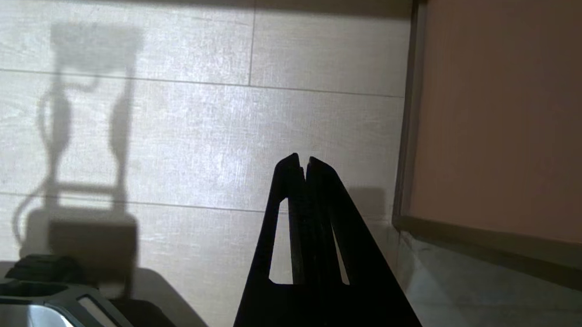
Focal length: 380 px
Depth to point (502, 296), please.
609 millimetres
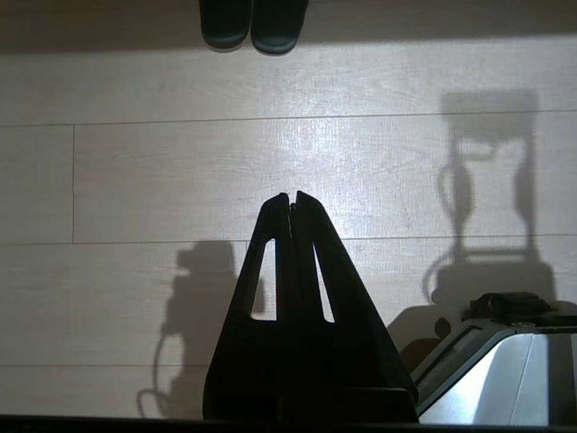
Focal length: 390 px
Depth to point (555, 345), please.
380 millimetres
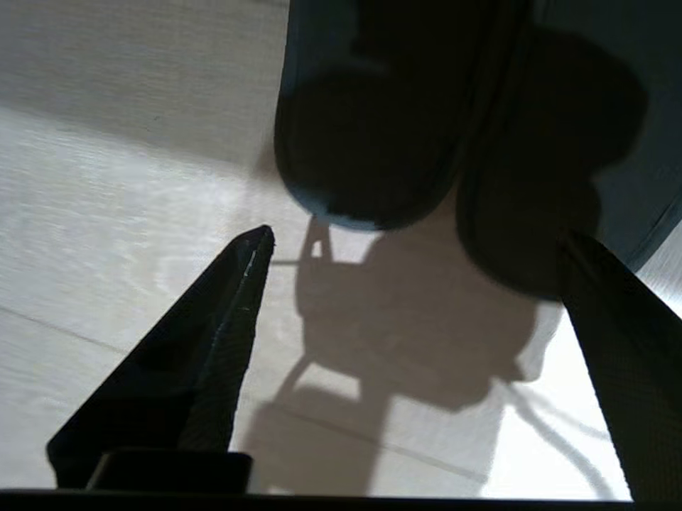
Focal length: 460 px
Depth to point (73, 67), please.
233 millimetres
